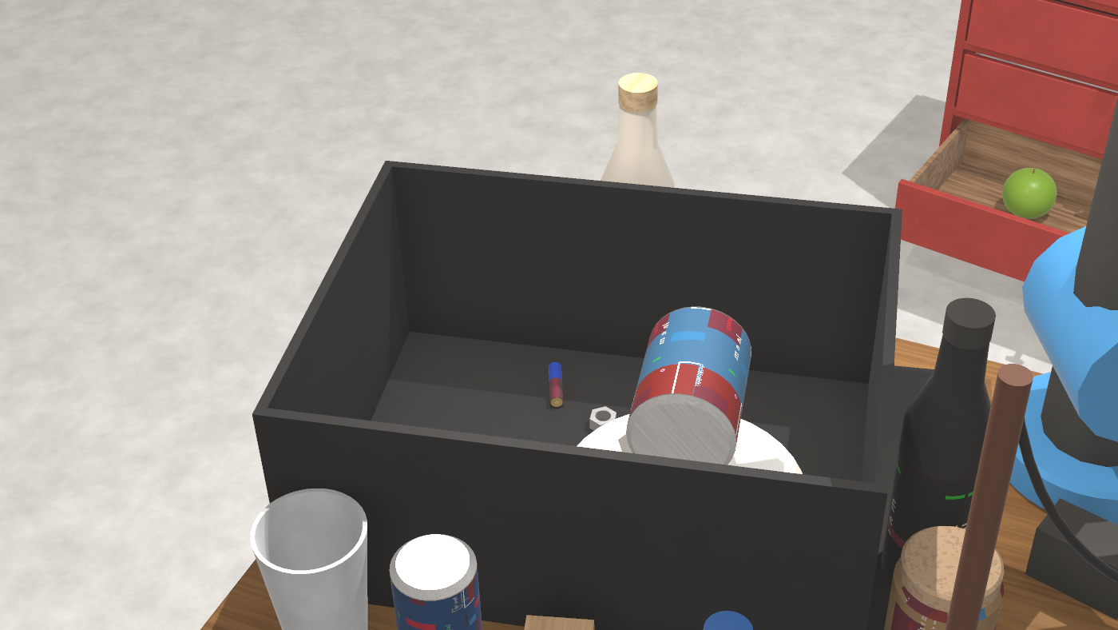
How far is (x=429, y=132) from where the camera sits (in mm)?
2990

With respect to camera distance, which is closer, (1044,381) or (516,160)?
(1044,381)

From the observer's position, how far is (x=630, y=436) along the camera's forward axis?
103.6 centimetres

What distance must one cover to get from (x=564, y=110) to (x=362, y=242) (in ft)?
6.306

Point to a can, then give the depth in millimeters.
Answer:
[691,388], 1018 millimeters

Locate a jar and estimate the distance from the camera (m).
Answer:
(935, 581), 0.960 m

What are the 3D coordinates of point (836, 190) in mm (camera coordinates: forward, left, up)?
(2804, -503, 225)

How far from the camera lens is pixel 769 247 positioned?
3.892 ft

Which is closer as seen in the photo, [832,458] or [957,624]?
[957,624]

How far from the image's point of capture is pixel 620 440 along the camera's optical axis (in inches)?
44.73

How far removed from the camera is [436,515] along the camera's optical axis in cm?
101.3

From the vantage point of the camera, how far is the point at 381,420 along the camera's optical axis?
1229 millimetres

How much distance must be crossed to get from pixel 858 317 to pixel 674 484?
322 mm

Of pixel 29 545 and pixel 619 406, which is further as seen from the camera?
pixel 29 545

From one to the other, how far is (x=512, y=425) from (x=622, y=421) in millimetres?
91

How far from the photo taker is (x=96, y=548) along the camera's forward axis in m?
2.159

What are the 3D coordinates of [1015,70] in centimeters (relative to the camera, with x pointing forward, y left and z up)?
(241.6, -71.3, 38.1)

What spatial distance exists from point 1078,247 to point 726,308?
27.3 centimetres

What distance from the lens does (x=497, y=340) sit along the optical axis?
1301 mm
